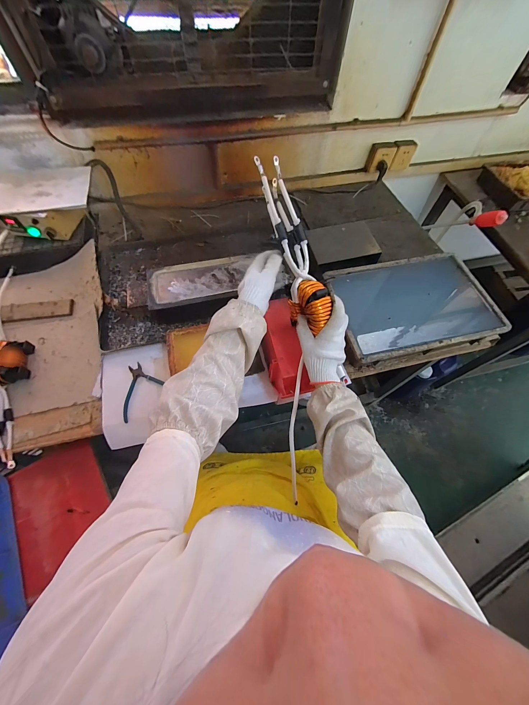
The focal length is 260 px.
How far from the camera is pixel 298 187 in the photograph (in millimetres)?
1056

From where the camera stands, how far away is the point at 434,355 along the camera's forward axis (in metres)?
0.720

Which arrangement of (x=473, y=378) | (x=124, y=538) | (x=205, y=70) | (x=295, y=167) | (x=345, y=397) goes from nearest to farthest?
(x=124, y=538) < (x=345, y=397) < (x=205, y=70) < (x=295, y=167) < (x=473, y=378)

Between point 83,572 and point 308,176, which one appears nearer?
point 83,572

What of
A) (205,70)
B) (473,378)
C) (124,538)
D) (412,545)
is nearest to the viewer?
(124,538)

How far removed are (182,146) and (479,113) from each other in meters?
1.122

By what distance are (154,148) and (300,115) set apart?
49.4cm

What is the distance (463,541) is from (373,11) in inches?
71.11

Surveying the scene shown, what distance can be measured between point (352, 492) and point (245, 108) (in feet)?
3.497

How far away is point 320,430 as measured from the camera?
0.443 m

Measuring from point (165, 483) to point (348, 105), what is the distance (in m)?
1.200

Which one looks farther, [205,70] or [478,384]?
[478,384]

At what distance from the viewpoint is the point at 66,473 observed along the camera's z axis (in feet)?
1.992

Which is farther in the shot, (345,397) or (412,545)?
(345,397)

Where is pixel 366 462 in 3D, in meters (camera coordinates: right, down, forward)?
(0.153, 0.166, 0.389)

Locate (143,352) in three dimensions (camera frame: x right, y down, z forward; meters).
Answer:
(-0.314, 0.000, 0.672)

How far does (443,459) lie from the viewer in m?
1.337

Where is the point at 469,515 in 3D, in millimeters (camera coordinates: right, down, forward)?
(867, 686, 1088)

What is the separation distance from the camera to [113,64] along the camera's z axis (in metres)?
0.746

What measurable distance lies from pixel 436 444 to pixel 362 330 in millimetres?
1068

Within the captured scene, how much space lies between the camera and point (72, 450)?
2.052 feet

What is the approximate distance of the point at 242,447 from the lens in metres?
1.333

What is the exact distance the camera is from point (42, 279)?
2.594 feet
